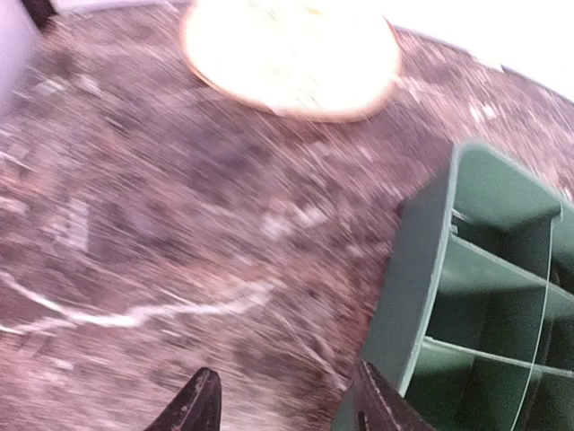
estimated depth of pixel (110, 390) (meters) = 0.18
depth of pixel (23, 309) (meters) = 0.18
lens-to-pixel (170, 236) distance (meters) = 0.21
